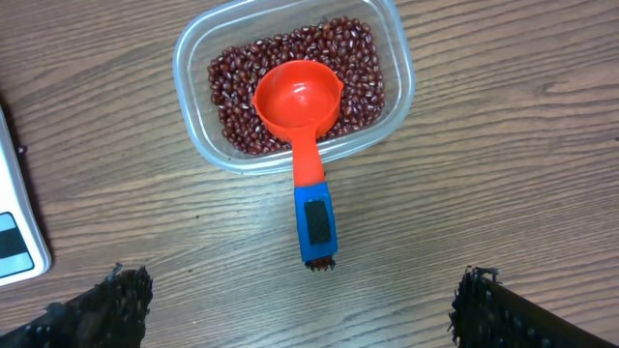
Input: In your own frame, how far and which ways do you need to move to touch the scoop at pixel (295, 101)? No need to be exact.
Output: left by 1 centimetre / up by 2 centimetres / forward by 18 centimetres
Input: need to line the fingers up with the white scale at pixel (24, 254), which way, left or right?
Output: left
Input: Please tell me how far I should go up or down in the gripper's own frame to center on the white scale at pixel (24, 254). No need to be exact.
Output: down by 11 centimetres
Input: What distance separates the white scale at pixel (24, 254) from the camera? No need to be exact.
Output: 28 centimetres
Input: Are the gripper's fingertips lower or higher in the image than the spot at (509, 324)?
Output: higher
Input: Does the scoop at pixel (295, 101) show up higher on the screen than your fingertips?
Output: yes
